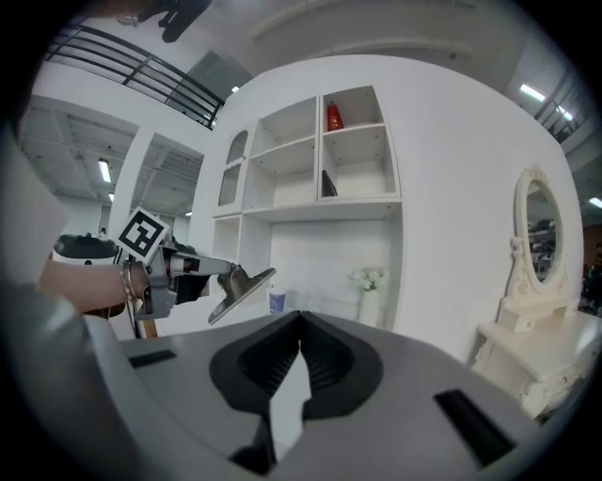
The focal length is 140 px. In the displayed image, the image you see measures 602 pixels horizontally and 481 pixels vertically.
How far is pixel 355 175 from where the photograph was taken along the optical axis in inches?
26.94

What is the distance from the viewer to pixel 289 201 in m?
0.858

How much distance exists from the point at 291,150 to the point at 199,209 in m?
1.406

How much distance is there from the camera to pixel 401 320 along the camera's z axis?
1.767ft

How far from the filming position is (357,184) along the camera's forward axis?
67.6 centimetres

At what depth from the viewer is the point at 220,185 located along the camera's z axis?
0.791 m

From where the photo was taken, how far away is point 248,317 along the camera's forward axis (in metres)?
0.603

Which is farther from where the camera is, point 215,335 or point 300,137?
point 300,137

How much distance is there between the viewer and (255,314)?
0.640m

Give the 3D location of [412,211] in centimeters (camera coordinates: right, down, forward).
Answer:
(51.3, -14.2, 56.0)

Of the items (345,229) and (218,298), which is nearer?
(345,229)

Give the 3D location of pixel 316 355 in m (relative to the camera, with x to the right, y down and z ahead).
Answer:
(0.009, 0.077, 0.081)

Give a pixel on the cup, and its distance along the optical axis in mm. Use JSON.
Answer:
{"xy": [277, 302], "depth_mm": 636}

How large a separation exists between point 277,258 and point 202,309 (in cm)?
50.9

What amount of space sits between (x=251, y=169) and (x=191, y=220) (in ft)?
4.601

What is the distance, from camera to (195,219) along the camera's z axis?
1.474m

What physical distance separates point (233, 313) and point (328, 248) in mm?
588
